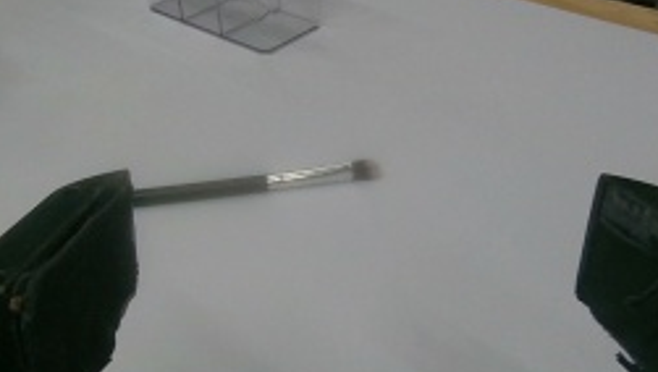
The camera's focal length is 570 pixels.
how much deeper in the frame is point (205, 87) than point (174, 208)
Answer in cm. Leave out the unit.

8.1

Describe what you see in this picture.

A slim brush with a dark handle and a silvery metal collar lies on a plain white surface. The two dark gripper fingers are at the left and right edges, and part of a wire rack or clear divided container shows at the top. A strip of light brown edging is visible in the upper right corner.

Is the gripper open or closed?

The gripper is open, with a wide gap between its two fingers.

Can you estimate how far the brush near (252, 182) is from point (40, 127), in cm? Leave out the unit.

13.2

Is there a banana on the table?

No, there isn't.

